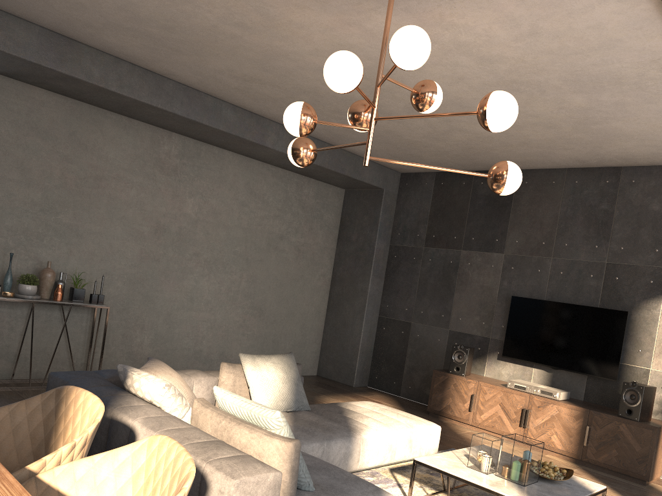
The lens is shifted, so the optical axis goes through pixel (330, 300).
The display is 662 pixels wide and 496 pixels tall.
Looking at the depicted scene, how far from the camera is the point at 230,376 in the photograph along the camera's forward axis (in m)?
4.15

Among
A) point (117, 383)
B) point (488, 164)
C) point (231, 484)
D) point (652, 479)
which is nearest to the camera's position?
point (231, 484)

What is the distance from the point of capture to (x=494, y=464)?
3724 millimetres

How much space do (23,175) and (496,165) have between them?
4328 millimetres

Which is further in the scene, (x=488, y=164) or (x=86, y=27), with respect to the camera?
(x=488, y=164)

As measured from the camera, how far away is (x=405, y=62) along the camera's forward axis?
2.56 metres

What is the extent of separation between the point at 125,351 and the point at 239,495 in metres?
4.41

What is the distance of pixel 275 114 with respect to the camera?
6.05m

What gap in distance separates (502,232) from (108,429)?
17.3ft

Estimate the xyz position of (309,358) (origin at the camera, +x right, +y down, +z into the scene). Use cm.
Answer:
(-30, 85, 826)

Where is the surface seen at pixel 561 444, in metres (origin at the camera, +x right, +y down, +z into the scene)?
(2.29, 1.43, 5.67)

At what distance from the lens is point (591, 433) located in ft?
18.0

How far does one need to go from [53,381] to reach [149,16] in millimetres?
2603

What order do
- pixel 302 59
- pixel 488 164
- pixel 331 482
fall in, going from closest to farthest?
1. pixel 331 482
2. pixel 302 59
3. pixel 488 164

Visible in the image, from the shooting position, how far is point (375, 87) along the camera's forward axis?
3.15 m

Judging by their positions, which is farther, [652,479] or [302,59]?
[652,479]

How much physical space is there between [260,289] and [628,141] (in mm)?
4453

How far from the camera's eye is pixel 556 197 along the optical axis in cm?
644

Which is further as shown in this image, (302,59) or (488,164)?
(488,164)

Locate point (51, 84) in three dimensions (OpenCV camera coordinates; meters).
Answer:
(-2.50, -1.93, 5.09)

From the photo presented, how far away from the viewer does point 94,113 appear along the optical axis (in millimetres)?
5650

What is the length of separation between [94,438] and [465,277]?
5198 millimetres

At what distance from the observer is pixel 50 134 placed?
5.39 meters
